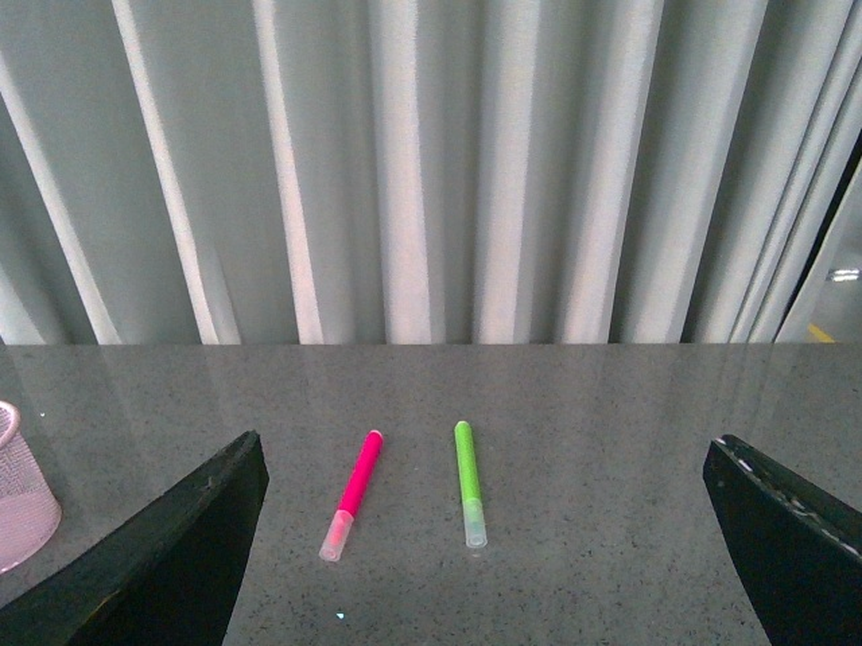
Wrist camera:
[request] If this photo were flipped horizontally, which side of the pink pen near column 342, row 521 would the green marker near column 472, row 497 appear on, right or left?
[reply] left
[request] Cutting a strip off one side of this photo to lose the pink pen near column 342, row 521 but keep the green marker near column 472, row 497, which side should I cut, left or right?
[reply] left
